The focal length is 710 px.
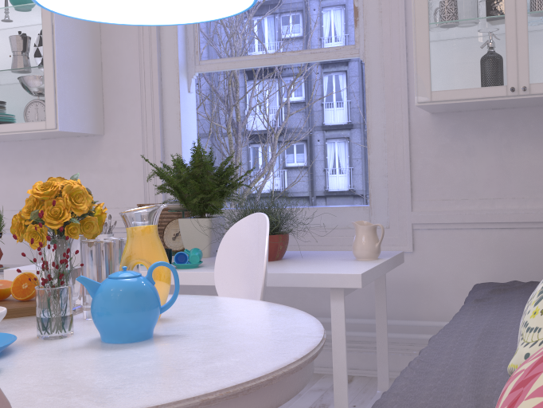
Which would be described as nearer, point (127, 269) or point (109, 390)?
point (109, 390)

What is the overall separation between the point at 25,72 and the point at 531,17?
8.02 feet

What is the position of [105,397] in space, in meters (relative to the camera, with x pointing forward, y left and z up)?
(1.05, 0.24, -0.28)

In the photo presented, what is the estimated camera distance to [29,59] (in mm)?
3619

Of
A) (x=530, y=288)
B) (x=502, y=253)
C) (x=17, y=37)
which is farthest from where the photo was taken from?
(x=17, y=37)

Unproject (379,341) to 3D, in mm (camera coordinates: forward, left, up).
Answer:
(3069, -470, -597)

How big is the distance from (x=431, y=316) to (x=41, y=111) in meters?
2.18

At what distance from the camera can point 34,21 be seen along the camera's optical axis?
11.8 ft

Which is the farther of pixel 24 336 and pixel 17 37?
pixel 17 37

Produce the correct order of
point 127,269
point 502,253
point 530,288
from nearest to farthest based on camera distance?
1. point 127,269
2. point 530,288
3. point 502,253

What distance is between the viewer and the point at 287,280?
2.48 metres

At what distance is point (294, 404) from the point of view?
2.99 metres

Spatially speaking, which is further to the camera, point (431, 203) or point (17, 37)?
point (17, 37)

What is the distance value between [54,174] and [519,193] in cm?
254

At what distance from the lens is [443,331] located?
2.09 metres

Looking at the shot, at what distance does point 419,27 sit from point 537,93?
0.54m

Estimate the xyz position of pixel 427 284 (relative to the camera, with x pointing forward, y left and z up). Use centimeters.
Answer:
(331, -73, -38)

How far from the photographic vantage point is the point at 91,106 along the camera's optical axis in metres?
3.83

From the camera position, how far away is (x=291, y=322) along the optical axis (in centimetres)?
155

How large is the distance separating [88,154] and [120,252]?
2.39m

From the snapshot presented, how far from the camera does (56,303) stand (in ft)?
4.83

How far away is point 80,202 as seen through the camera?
1694 mm

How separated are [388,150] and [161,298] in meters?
1.97
